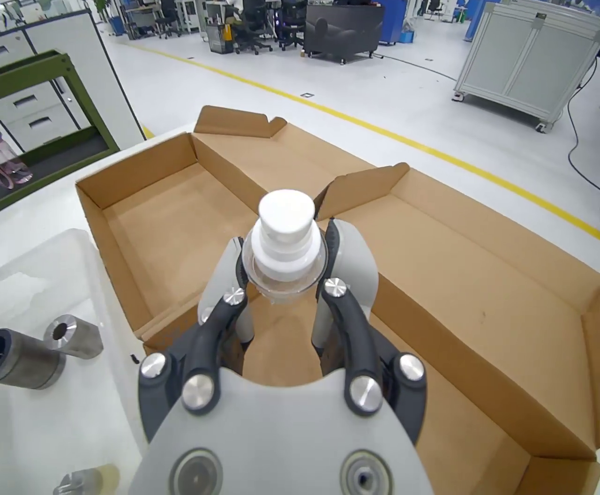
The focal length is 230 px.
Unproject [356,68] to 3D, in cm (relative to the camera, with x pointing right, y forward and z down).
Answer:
(95.0, 301.7, -239.7)

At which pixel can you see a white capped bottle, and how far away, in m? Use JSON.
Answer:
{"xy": [285, 220], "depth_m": 0.082}

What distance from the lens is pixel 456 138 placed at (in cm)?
174.8

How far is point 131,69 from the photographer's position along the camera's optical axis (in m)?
3.333

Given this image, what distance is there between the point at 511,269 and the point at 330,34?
3.895m

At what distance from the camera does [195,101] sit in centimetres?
234.0

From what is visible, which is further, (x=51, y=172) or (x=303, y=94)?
(x=303, y=94)

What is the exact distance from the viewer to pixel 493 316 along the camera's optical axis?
21.5cm

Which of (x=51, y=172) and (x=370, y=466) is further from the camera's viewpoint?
(x=51, y=172)

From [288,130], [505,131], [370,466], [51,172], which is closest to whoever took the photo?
[370,466]

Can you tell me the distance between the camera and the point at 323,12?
2.855 metres

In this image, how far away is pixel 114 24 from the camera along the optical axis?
4474 millimetres

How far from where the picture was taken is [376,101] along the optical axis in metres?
2.251

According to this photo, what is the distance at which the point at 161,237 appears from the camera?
359 mm

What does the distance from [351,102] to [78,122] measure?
89.38 inches

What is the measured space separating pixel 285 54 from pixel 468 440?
15.355ft

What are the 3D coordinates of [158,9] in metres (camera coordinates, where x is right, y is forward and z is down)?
(-2.670, 4.197, -4.722)

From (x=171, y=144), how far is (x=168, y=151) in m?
0.014
